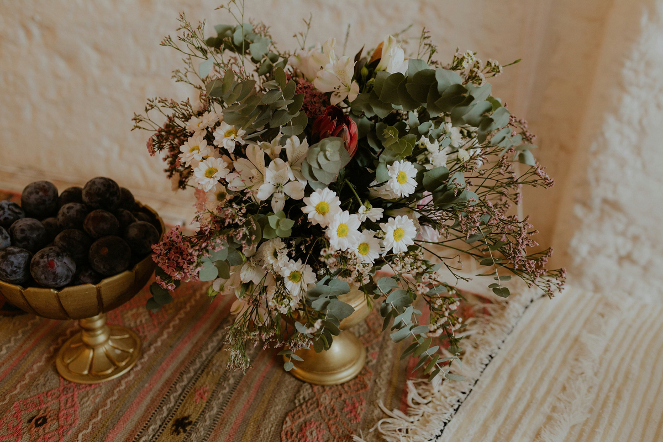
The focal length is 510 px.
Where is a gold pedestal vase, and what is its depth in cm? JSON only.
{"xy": [338, 351], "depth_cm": 70.2}
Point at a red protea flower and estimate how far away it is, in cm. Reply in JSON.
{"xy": [336, 128], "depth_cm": 49.8}
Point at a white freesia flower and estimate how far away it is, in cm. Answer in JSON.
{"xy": [279, 185], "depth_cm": 50.3}
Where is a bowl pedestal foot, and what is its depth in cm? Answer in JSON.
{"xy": [98, 352], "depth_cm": 69.0}
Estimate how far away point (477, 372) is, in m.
0.711
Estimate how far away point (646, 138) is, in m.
0.855
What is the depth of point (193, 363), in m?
0.706
